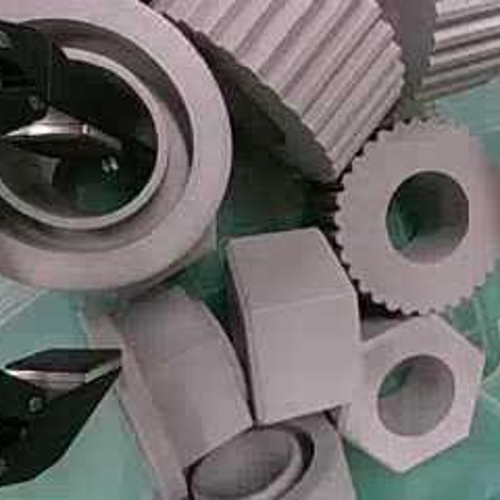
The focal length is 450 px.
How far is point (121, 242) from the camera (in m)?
0.153
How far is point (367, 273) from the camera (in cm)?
23.3
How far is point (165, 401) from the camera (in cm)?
18.3
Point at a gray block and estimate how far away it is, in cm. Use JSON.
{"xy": [296, 309], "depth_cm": 18.9}
